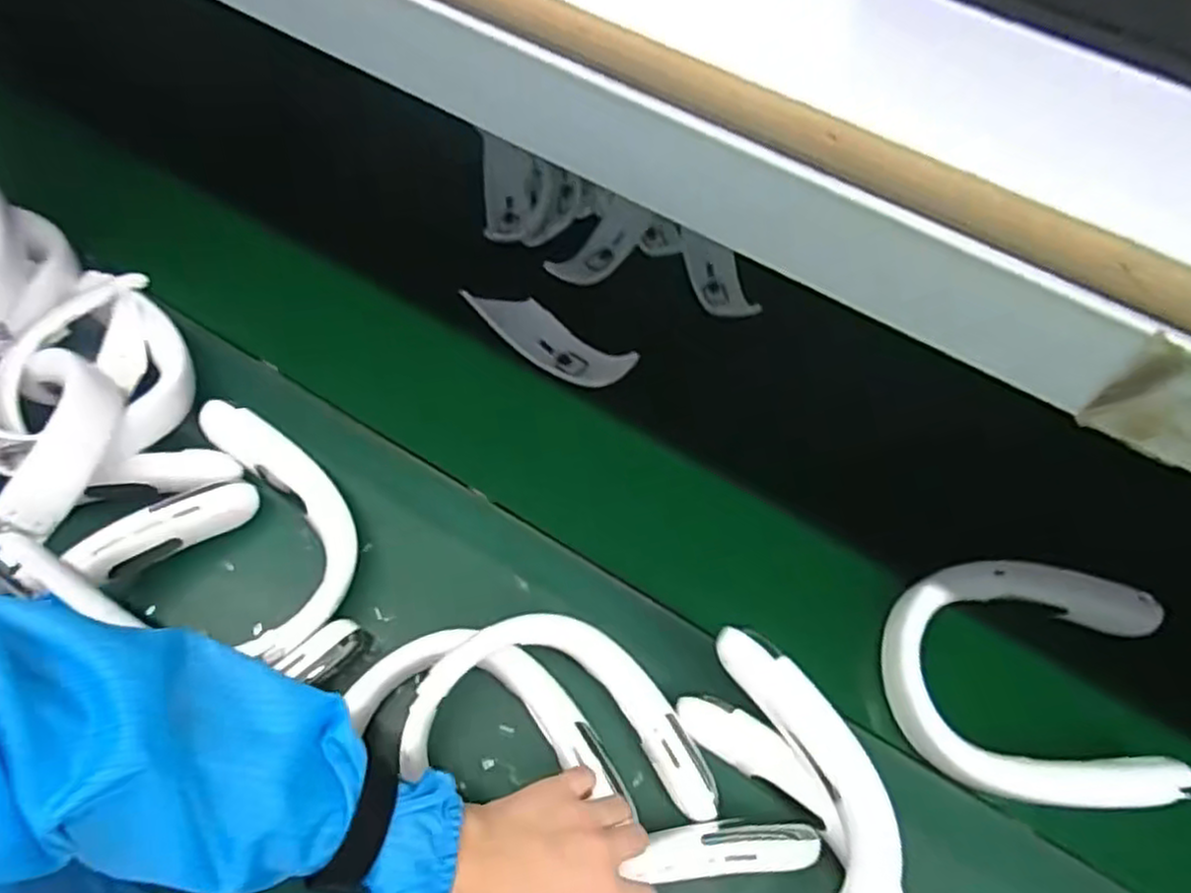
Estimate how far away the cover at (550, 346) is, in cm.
70.5
